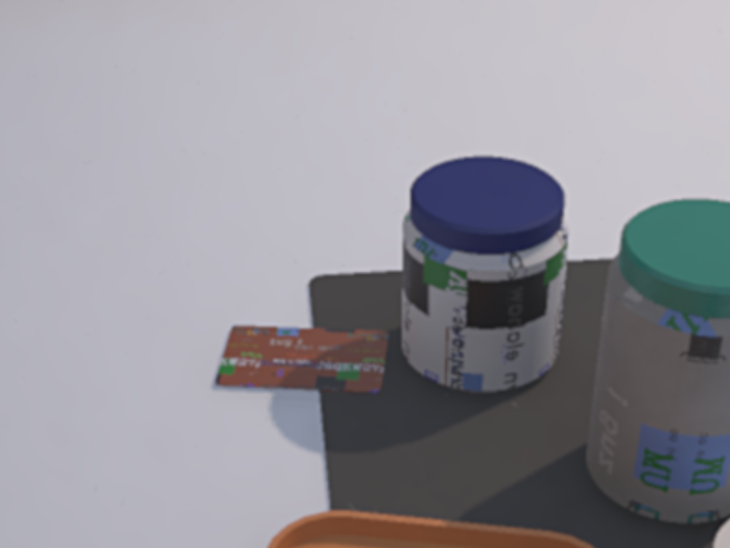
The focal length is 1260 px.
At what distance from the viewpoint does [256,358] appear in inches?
26.32

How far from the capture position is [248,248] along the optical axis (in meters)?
0.767

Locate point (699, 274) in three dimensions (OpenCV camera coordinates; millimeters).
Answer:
(132, 0, 498)

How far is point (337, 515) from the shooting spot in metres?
0.548

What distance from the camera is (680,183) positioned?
83.0cm

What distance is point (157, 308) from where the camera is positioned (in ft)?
2.345

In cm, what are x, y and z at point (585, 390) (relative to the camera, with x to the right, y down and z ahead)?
(11.3, 6.0, 64.2)

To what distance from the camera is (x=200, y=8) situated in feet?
3.590

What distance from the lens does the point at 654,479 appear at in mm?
542

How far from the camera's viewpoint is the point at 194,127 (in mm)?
905

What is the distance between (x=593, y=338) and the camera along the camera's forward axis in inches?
26.82
